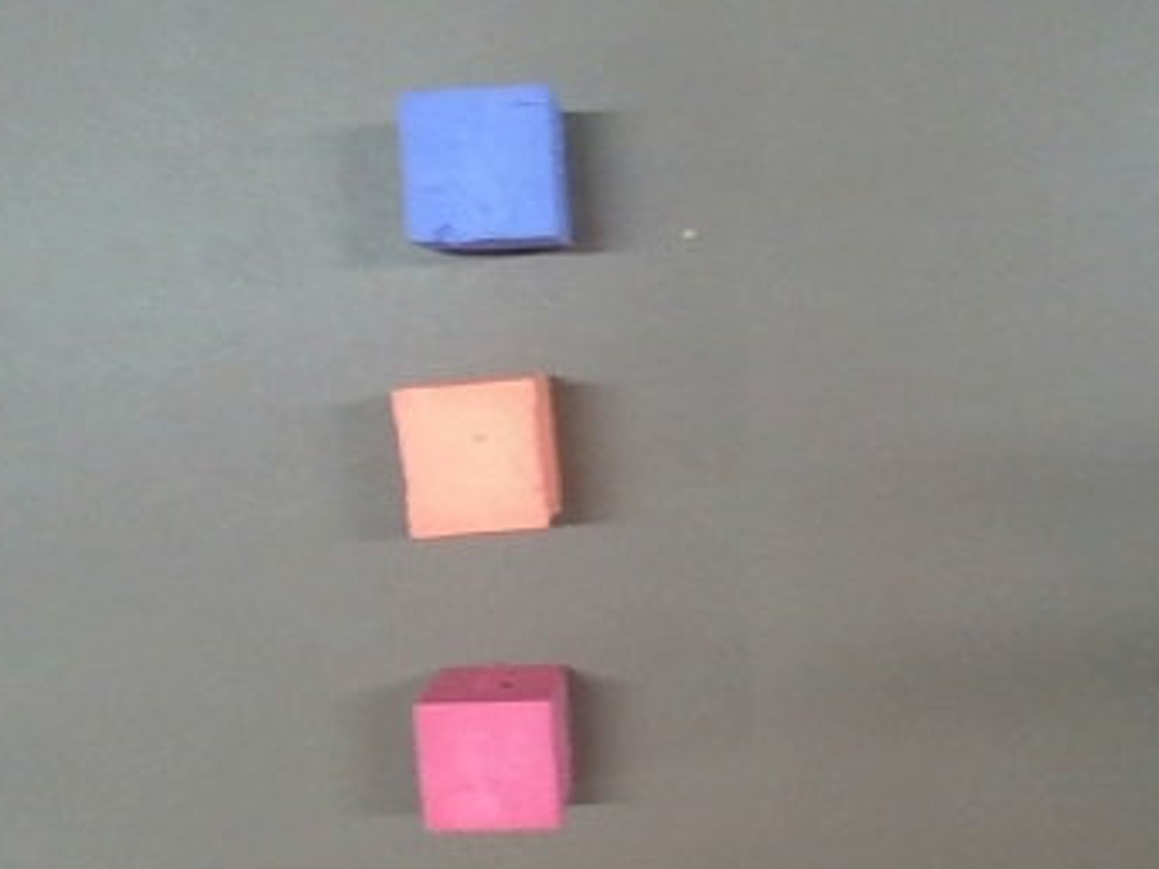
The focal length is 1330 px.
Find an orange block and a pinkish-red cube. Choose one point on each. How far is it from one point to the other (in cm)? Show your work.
Orange block: at (478, 458), depth ~ 55.4 cm
Pinkish-red cube: at (495, 751), depth ~ 57.8 cm
Difference in the image plane ~ 12.5 cm
Depth difference = 57.8 - 55.4 = 2.4 cm
Total distance = sqrt(difference in the image plane**2 + depth difference**2) = sqrt(12.5**2 + 2.4**2) = 12.7 cm
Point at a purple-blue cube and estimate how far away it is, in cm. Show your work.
Position in the image: (485, 175)
Edge pixels: (400, 168), (567, 168)
Span in the image = 567 - 400 = 167 px
Actual span ~ 6.7 cm
Distance = focal length * actual span / span in the image = 1330 * 6.7 / 167 = 53.4 cm
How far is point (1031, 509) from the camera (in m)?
0.612
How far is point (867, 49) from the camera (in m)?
0.574
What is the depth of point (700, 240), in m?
0.591
